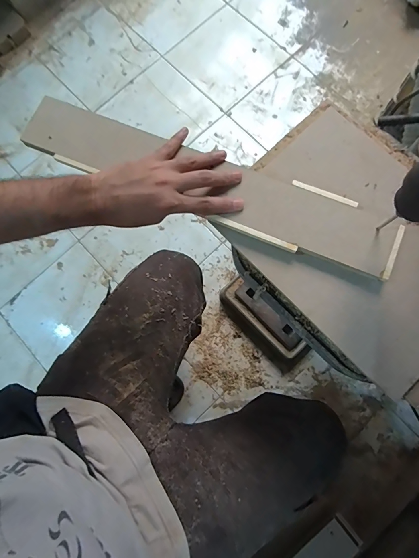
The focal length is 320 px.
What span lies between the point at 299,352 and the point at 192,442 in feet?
1.432

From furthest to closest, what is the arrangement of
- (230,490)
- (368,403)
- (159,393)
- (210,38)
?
1. (210,38)
2. (368,403)
3. (159,393)
4. (230,490)

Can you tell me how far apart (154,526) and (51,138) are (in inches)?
19.24

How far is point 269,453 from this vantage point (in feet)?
1.536

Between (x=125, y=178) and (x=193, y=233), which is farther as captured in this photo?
(x=193, y=233)

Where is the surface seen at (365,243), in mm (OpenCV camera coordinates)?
(168, -38, 341)

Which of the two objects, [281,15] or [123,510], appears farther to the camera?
[281,15]

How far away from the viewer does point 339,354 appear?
369 millimetres

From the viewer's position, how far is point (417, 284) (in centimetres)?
34.9

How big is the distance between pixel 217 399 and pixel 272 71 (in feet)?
3.383

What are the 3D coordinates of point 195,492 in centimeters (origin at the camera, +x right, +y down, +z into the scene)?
(-1.9, 28.7, 42.4)

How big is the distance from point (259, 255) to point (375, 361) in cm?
16.7

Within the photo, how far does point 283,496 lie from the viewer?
44.4cm

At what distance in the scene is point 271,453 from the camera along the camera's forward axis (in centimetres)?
46.8

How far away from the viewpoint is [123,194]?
12.82 inches

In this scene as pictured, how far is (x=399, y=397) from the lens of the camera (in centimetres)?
32.5

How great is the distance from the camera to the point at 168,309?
1.775ft

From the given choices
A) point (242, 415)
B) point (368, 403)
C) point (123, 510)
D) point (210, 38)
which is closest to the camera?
point (123, 510)

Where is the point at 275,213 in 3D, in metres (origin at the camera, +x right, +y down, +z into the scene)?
(0.073, -0.073, 0.352)

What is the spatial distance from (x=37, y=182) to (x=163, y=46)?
3.326 feet

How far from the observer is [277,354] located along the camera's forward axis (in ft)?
2.767

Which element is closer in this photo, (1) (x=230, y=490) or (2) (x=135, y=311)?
(1) (x=230, y=490)

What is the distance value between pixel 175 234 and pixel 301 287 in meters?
0.622
